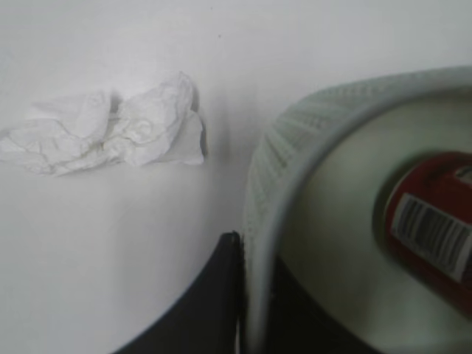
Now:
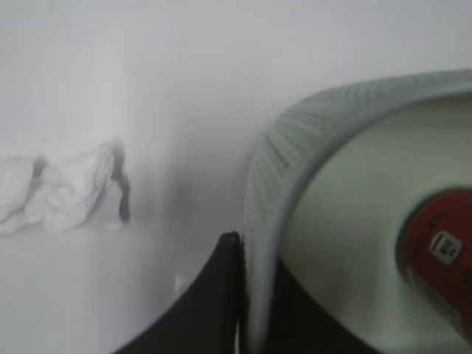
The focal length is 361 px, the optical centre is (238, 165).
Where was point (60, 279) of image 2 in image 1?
[139, 220]
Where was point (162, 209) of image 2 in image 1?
[239, 148]
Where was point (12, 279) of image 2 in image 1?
[93, 220]
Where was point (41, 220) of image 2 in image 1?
[121, 155]
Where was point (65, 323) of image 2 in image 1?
[146, 265]
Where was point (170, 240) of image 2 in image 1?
[248, 181]
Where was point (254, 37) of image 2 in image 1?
out of view
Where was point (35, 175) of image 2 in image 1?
[112, 111]
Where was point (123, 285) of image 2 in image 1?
[202, 227]
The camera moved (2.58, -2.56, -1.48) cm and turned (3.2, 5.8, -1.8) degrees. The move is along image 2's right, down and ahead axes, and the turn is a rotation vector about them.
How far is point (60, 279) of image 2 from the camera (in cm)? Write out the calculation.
In image 1: (139, 220)
Lens distortion: small
Without the rotation = (139, 220) rotated by (-3.2, -5.8, 1.8) degrees = (95, 239)
Shift in y = 239 − 279 = -40 px
Pixels from centre = 239 − 165 = 74 px
Depth = (focal length × move down − pixels from centre × move ahead) / shift = (361 × (-2.56) − 74 × (-1.48)) / (-40) = (-924.16 − (-109.52)) / (-40) = -814.64 / (-40) = 20.4 cm
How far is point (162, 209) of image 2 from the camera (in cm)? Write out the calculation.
In image 1: (239, 148)
Lens distortion: small
Without the rotation = (239, 148) rotated by (-3.2, -5.8, 1.8) degrees = (203, 168)
Shift in x = 203 − 162 = 41 px
Pixels from centre = 203 − 238 = -35 px
Depth = (focal length × move right − pixels from centre × move ahead) / shift = (361 × 2.58 − (-35) × (-1.48)) / 41 = (931.38 − 51.8) / 41 = 879.58 / 41 = 21.5 cm
